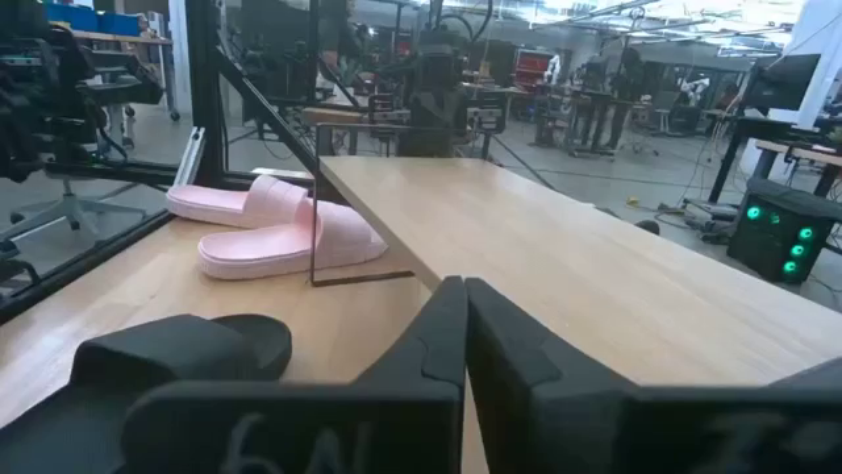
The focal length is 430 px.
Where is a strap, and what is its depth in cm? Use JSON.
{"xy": [176, 348], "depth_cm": 26.9}
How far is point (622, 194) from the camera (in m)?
3.892
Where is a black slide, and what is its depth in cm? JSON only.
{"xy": [59, 439], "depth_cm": 24.2}
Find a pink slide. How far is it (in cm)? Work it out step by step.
Location: (261, 208)
Opposite edges: (167, 201), (300, 201)
Size in pixels = 300 - 167 = 133 px
Real size ≈ 18.9 cm
Depth = focal length * real size / size in pixels = 430 * 18.9 / 133 = 61.1 cm
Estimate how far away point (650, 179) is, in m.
4.072
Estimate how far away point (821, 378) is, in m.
0.160
